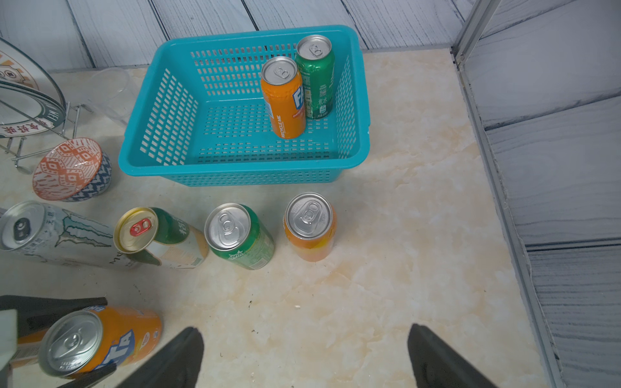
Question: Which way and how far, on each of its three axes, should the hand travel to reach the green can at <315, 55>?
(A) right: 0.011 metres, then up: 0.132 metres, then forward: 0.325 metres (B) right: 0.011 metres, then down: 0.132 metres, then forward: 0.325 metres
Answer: (A)

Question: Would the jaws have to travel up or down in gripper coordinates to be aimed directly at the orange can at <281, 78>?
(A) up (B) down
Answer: (A)

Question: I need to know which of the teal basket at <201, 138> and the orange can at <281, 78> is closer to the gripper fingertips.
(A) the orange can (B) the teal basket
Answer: (A)

